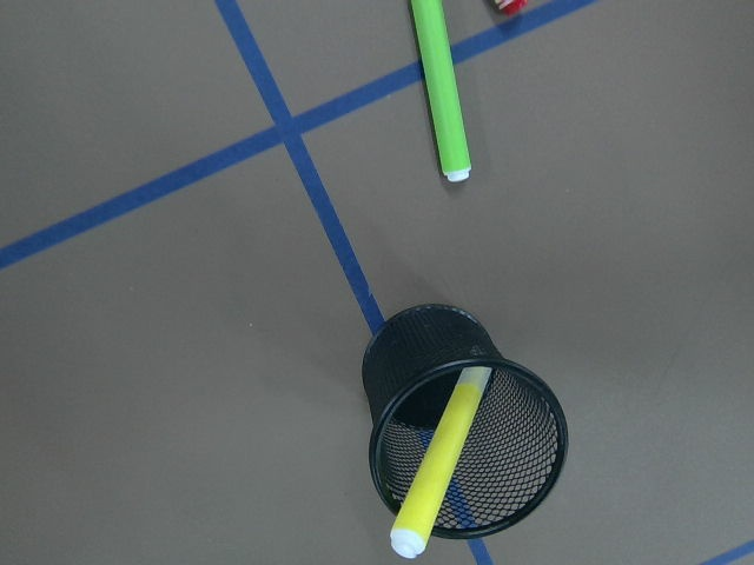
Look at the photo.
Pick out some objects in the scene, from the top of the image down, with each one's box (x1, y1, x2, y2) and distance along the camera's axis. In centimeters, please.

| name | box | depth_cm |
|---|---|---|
| green marker | [411, 0, 471, 181] | 28.2 |
| black mesh pen holder | [363, 305, 568, 538] | 28.2 |
| yellow marker | [390, 367, 491, 559] | 22.6 |

